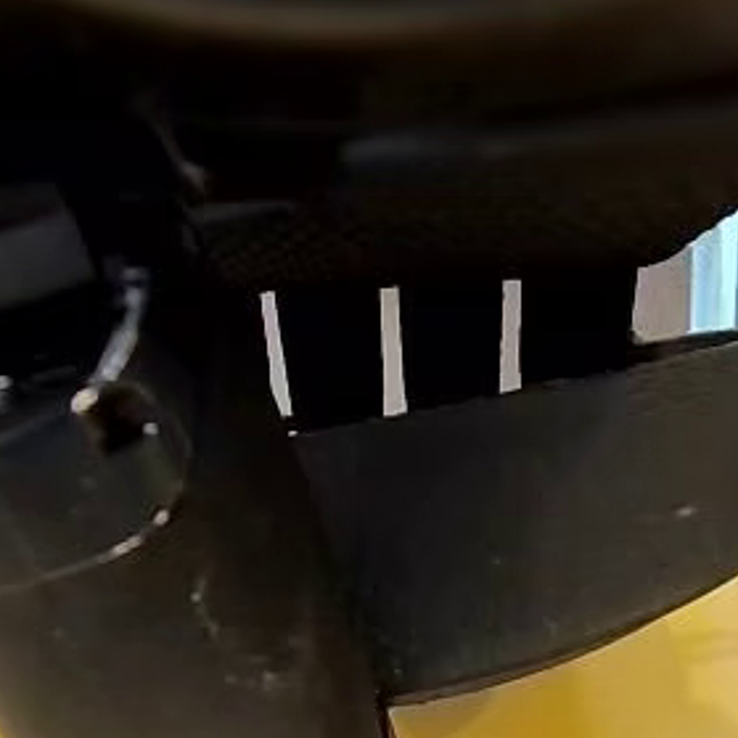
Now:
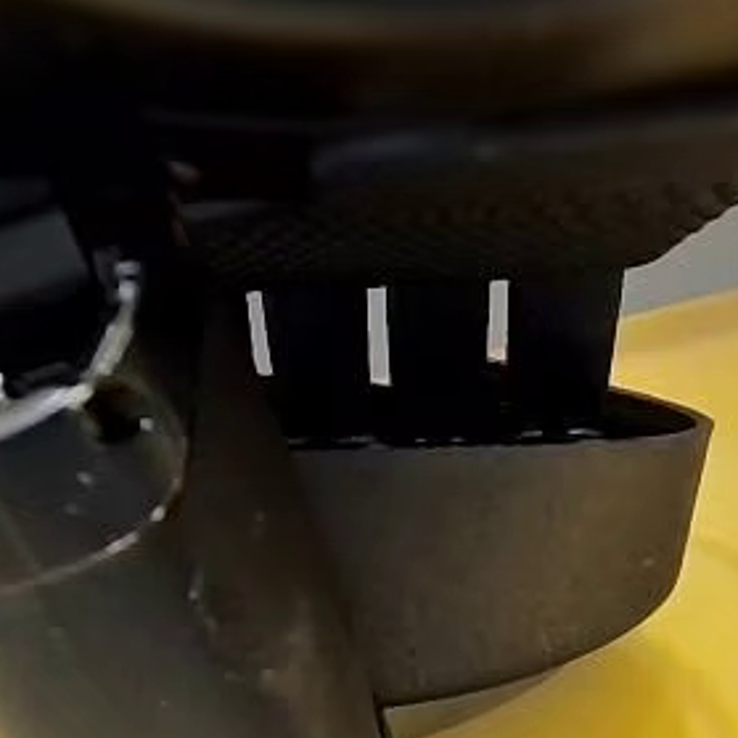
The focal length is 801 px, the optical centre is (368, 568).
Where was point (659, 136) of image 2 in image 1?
on the gripper
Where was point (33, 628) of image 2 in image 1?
on the gripper
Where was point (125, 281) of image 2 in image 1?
on the gripper
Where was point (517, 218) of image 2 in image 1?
on the gripper
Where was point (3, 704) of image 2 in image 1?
on the gripper
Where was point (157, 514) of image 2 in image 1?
on the gripper
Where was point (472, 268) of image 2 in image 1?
on the gripper
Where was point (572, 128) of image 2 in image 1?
on the gripper
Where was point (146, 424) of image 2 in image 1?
on the gripper
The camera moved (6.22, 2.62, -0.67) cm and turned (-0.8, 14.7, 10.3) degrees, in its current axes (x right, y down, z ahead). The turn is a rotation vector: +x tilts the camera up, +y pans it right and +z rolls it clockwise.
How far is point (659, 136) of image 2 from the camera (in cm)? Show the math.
Match in image 1: it moves with the camera, so can't triangulate
Estimated depth ≈ 5.1 cm
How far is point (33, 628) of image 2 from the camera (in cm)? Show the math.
Match in image 1: it moves with the camera, so can't triangulate
Estimated depth ≈ 5.6 cm
